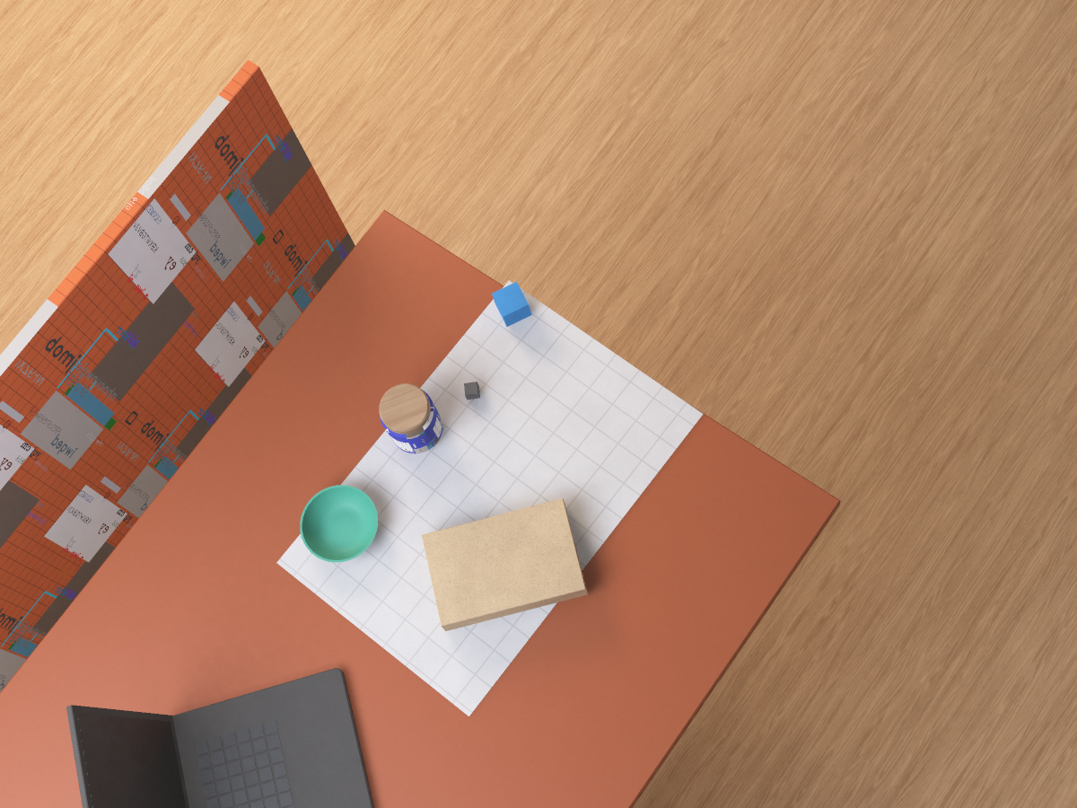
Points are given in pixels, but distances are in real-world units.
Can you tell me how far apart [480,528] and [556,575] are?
0.121 metres

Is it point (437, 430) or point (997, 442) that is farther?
point (997, 442)

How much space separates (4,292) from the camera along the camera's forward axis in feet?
10.373

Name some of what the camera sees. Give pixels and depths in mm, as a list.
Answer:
- jar [410,418]: 2053 mm
- bowl [338,523]: 2116 mm

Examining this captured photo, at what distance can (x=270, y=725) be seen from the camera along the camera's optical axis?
203.0 cm

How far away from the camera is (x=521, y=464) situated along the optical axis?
2118 millimetres

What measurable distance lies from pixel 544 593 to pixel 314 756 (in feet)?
1.196

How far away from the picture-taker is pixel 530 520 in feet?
6.737

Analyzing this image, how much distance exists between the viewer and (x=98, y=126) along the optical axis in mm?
3264

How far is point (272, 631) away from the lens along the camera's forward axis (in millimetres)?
2084

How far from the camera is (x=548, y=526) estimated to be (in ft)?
6.719

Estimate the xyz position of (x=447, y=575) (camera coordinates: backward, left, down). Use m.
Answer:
(-2.042, 0.120, 0.226)

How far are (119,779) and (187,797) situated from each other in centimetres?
14.3

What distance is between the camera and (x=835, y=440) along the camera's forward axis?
286.5 centimetres

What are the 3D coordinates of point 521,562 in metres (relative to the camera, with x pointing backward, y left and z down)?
(-2.036, 0.022, 0.208)

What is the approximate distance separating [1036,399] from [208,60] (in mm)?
1820

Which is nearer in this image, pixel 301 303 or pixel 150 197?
pixel 150 197

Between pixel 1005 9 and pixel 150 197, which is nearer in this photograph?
pixel 150 197
